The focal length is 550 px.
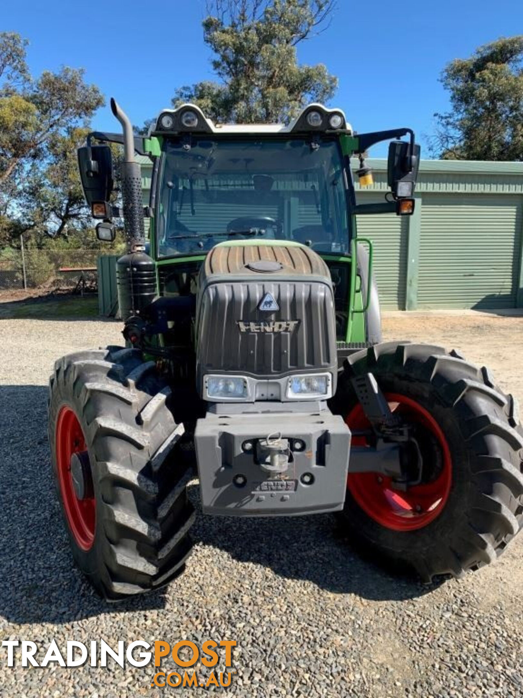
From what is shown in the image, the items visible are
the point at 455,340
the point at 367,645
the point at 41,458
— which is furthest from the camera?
the point at 455,340

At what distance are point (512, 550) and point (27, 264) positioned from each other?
19204 millimetres

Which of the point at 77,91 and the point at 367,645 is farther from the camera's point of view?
the point at 77,91

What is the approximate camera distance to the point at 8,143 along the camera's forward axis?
766 inches

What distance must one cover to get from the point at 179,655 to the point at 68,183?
2107 cm

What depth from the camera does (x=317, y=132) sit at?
381 centimetres

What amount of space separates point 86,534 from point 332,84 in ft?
78.7

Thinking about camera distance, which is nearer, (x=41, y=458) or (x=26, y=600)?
(x=26, y=600)

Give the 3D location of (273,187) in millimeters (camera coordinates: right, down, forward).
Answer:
(84, -1153, 3934)

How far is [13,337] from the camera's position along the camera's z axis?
37.7 ft

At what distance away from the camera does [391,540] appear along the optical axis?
2959 mm

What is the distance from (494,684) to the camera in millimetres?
2227

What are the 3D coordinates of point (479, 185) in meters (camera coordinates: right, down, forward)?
(5.84, -4.39, 14.77)

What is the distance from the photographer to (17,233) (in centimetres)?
2088

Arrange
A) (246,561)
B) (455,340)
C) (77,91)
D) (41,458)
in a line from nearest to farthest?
(246,561)
(41,458)
(455,340)
(77,91)

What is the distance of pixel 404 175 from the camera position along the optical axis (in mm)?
3729

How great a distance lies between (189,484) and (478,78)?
25733 mm

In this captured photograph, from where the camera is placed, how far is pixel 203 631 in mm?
2539

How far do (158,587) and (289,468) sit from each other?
2.99 feet

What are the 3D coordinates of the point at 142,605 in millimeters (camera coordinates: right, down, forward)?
(-591, 1270, 2730)

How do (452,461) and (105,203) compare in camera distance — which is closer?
(452,461)

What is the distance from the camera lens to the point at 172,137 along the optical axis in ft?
12.4

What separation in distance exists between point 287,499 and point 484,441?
0.97 m
